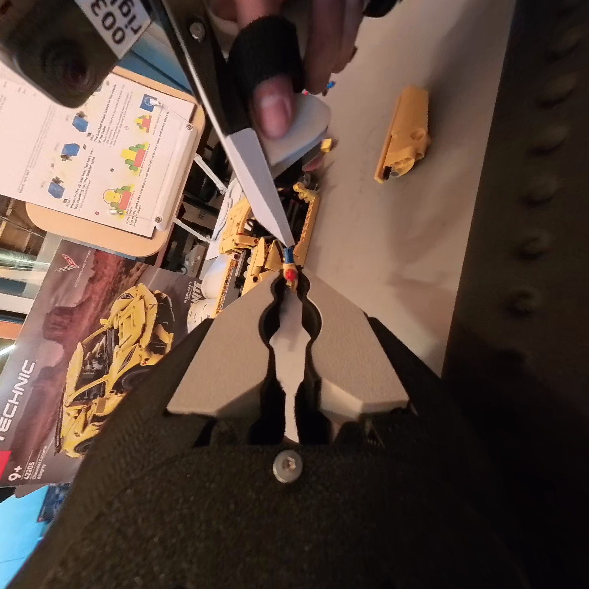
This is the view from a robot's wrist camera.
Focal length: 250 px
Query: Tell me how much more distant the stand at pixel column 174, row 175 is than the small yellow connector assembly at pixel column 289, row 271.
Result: 13.1in.
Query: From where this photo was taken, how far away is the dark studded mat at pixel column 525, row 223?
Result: 3.7in.
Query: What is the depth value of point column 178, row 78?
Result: 129.7in.
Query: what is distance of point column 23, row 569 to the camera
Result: 1.6in.
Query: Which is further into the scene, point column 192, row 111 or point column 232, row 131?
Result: Point column 192, row 111.
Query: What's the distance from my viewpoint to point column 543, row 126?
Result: 3.9in.
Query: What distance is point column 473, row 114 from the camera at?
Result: 5.7in.
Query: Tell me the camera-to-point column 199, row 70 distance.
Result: 4.2in.
